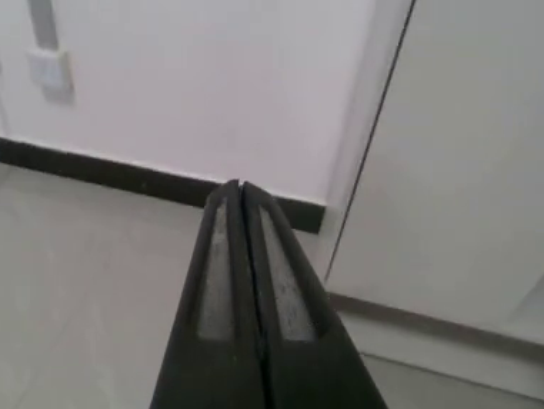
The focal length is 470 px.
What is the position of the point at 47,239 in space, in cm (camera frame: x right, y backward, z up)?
(-41.2, -80.3, -6.4)

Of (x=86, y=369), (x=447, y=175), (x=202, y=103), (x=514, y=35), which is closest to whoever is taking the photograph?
(x=514, y=35)

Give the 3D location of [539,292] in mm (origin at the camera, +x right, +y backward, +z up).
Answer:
(353, -682, -119)

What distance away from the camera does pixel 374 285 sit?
2.080 ft

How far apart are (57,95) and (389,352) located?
2.348ft

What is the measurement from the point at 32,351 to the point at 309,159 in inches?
21.34

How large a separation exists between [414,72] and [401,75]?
1.1cm

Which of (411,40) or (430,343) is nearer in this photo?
(411,40)

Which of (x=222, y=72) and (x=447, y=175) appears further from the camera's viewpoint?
(x=222, y=72)

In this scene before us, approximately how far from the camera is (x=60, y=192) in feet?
2.90

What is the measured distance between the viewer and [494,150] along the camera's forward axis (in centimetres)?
48.3

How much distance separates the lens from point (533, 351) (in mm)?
738

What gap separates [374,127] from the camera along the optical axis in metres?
0.48

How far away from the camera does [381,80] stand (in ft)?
1.48

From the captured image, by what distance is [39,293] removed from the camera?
722 mm

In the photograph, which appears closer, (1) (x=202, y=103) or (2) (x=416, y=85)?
(2) (x=416, y=85)

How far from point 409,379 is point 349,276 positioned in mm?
208

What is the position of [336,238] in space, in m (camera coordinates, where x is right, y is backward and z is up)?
(0.074, -0.589, -0.041)

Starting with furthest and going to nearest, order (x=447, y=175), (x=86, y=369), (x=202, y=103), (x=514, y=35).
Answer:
1. (x=202, y=103)
2. (x=86, y=369)
3. (x=447, y=175)
4. (x=514, y=35)

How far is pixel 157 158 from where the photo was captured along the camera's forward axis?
868 millimetres

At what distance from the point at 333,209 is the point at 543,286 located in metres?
0.30

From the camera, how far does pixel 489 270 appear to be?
585 mm

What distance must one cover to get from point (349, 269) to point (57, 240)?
52.0cm
